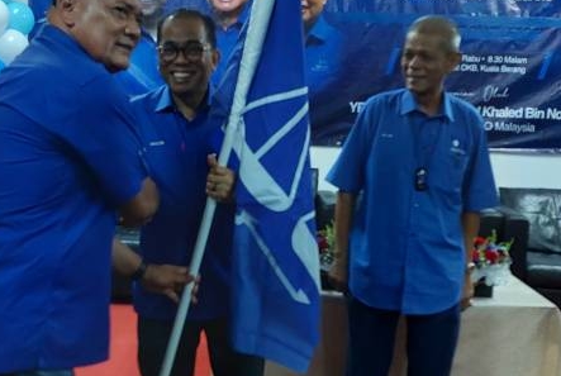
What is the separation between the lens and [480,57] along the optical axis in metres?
1.58

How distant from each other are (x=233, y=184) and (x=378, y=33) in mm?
489

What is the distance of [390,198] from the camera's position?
1.64 meters

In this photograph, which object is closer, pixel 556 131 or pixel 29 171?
pixel 29 171

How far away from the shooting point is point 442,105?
1.57 meters

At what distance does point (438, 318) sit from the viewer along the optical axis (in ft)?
5.63

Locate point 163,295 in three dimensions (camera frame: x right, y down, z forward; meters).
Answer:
(-0.26, 0.24, 1.41)

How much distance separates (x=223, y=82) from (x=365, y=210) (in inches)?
20.1

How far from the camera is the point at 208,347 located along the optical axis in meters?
1.47

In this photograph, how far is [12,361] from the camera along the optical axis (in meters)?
1.32

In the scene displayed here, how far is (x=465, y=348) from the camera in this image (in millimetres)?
1883

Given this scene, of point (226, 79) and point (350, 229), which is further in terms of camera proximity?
point (350, 229)

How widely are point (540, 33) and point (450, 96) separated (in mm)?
265

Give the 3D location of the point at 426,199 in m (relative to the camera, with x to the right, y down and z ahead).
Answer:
(0.36, 0.03, 1.63)

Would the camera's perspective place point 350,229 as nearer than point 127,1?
No

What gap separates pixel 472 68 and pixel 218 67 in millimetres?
621

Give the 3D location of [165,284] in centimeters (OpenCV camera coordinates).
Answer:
(-25, 21, 140)

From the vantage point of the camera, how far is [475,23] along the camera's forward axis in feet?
5.13

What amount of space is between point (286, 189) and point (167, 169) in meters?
0.27

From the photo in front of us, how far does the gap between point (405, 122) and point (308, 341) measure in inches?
22.4

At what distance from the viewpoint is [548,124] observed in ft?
5.39
